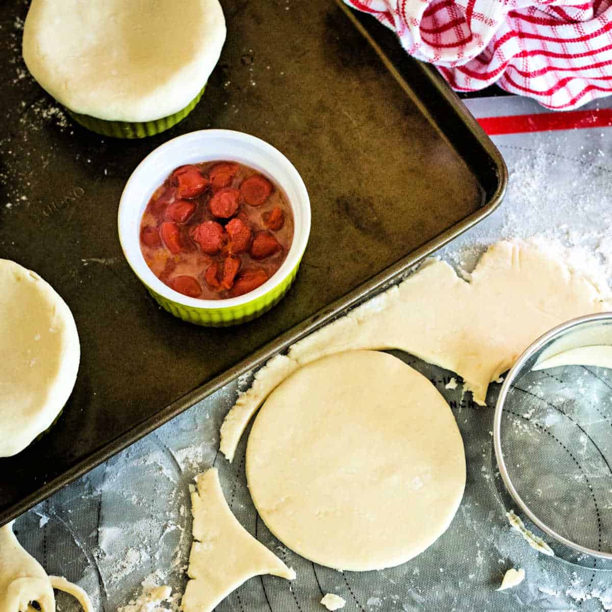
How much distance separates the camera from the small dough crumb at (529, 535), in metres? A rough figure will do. 0.58 metres.
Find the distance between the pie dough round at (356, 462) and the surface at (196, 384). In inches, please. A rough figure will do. I get 4 inches.
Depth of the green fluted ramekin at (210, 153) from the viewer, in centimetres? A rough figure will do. The depth is 57 centimetres.
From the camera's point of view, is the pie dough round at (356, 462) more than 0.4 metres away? yes
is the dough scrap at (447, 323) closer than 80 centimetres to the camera yes
